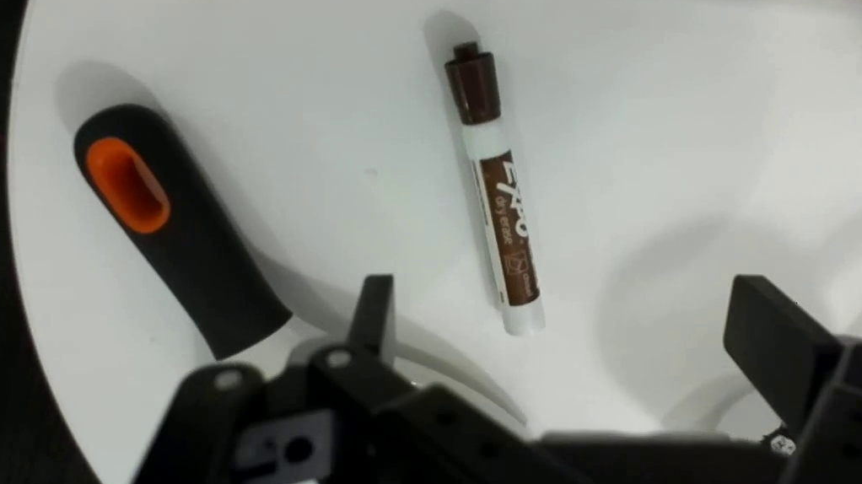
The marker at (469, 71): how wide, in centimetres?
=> 1.6 centimetres
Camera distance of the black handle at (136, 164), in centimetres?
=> 23.0 centimetres
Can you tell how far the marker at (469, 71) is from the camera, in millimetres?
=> 223 millimetres
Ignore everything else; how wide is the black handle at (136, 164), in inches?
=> 1.3 inches
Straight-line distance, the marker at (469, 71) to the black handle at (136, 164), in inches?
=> 5.0 inches
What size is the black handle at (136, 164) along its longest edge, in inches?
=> 4.0 inches
